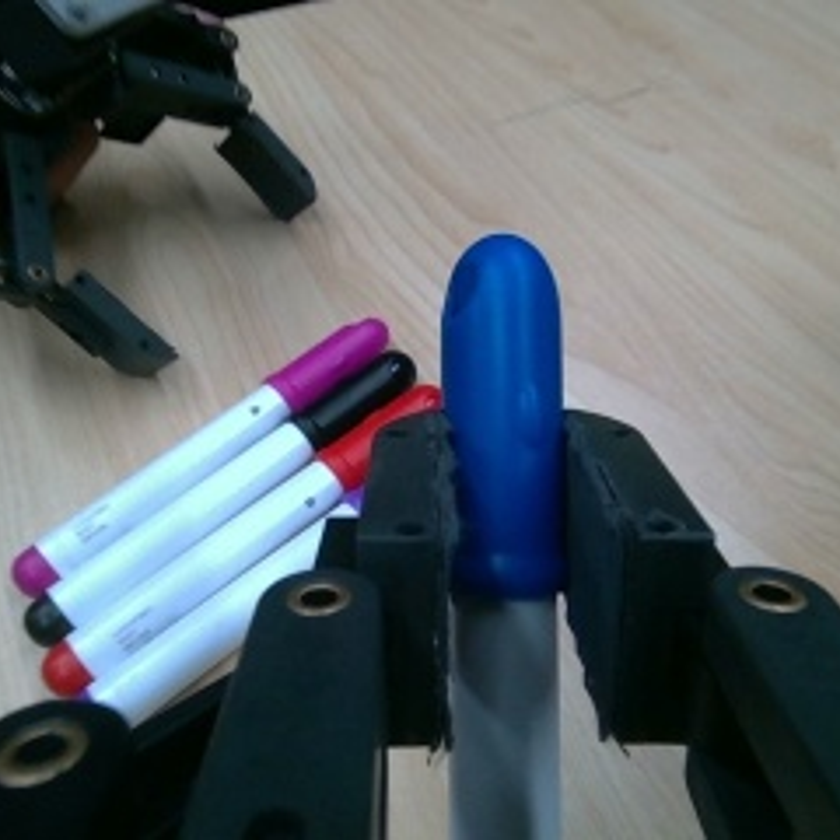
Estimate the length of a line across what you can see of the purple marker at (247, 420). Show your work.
Physical size ≈ 13.1 cm
Edge pixels: (16, 583), (382, 325)
Size in pixels = sqrt((382 - 16)^2 + (583 - 325)^2) = 448 px
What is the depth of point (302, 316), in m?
0.28
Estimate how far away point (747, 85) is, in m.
0.39
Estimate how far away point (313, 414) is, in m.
0.23
